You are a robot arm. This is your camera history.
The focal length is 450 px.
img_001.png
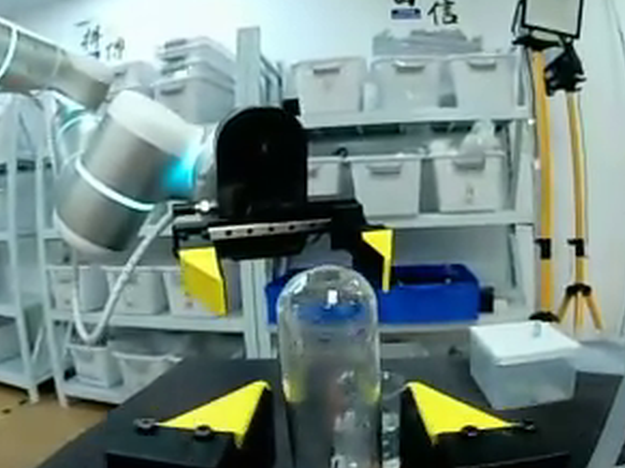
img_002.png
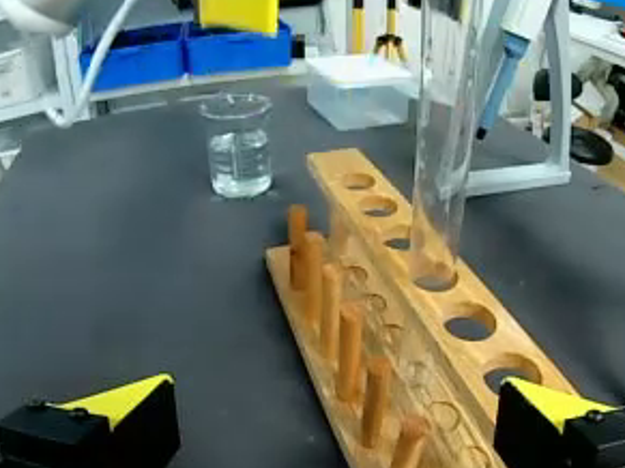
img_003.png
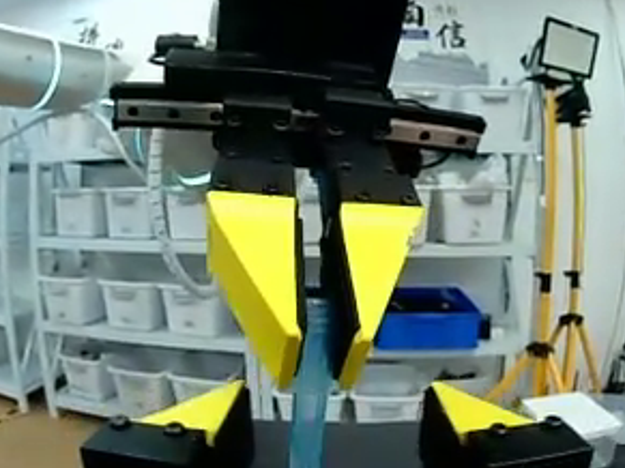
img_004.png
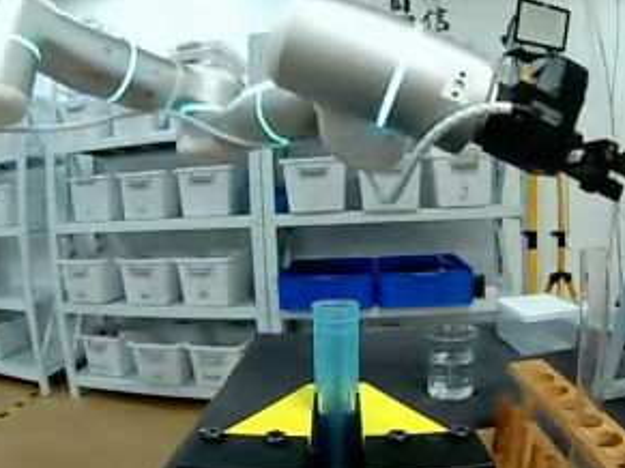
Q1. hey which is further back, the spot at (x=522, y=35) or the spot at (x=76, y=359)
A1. spot at (x=76, y=359)

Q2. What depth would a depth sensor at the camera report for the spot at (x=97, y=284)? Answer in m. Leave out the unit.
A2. 2.10

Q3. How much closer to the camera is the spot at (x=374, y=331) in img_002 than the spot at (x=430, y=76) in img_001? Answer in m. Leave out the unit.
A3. 1.48

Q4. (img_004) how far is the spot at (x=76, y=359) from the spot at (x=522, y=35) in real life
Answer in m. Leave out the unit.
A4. 2.86

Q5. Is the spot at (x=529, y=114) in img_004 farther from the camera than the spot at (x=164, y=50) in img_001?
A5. no

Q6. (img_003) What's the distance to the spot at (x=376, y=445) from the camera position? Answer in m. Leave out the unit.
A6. 0.61

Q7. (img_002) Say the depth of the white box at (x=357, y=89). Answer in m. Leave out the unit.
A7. 0.53

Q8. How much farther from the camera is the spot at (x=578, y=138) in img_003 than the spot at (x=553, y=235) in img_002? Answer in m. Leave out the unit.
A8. 1.43

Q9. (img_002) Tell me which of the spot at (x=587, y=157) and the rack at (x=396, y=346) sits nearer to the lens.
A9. rack at (x=396, y=346)

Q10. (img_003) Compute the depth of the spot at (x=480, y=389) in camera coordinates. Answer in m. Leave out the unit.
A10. 1.94

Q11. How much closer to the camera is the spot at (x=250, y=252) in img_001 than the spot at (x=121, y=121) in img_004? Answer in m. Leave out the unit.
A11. 1.75

